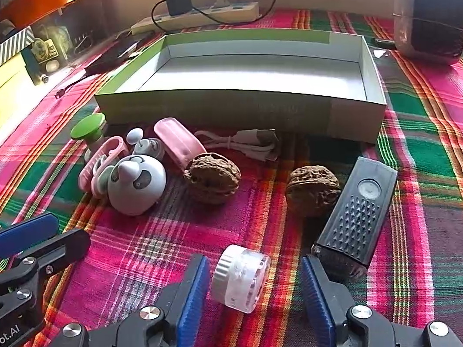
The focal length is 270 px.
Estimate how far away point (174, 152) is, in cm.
16.0
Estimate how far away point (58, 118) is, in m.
0.27
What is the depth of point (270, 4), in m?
0.47
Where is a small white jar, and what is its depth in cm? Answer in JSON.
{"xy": [239, 283], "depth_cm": 10.1}
